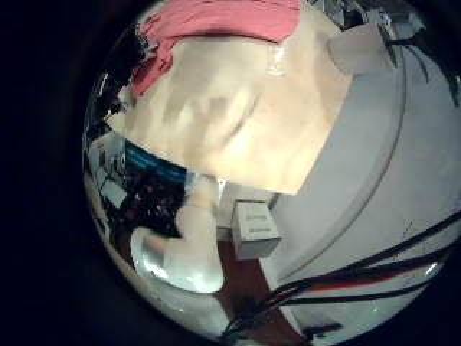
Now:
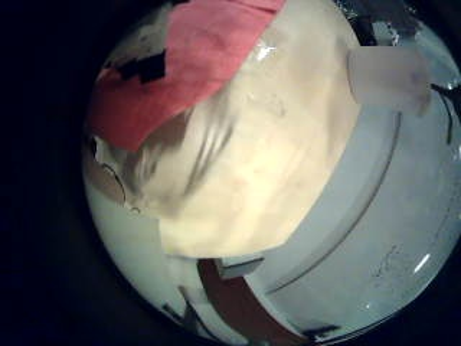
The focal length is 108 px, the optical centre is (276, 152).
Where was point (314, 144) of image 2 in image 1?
[309, 99]
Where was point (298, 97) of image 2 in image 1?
[293, 70]
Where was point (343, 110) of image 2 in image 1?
[331, 80]
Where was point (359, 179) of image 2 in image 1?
[370, 156]
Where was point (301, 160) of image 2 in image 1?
[300, 107]
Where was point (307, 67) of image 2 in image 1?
[297, 55]
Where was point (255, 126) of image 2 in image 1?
[271, 82]
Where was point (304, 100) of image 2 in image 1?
[297, 72]
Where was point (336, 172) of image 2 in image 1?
[349, 151]
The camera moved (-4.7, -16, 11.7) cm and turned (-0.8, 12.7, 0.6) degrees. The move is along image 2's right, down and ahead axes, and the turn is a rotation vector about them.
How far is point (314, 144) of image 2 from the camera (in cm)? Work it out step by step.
In image 1: (309, 99)
Lens distortion: too large to triangulate
Depth ~ 21.1 cm
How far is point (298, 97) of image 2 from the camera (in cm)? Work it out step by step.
In image 1: (293, 70)
Lens distortion: too large to triangulate
Depth ~ 15.1 cm
